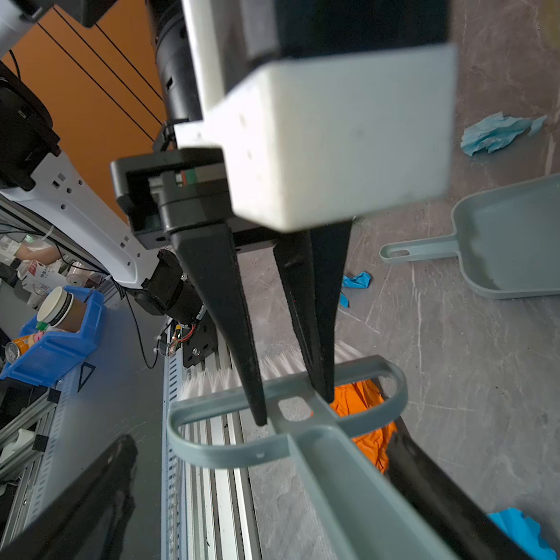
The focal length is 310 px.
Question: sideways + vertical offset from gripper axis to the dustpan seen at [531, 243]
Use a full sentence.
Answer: The sideways and vertical offset from the gripper's axis to the dustpan seen at [531, 243] is 267 millimetres right and 28 millimetres down.

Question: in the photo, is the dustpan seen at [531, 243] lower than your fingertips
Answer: No.

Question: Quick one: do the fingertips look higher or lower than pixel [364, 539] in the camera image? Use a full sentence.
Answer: In the camera image, the fingertips appear higher than pixel [364, 539].

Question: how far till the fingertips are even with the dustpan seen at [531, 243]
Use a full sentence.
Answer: Along the gripper's pointing direction, the dustpan seen at [531, 243] lies ahead of the fingertips by 220 millimetres.

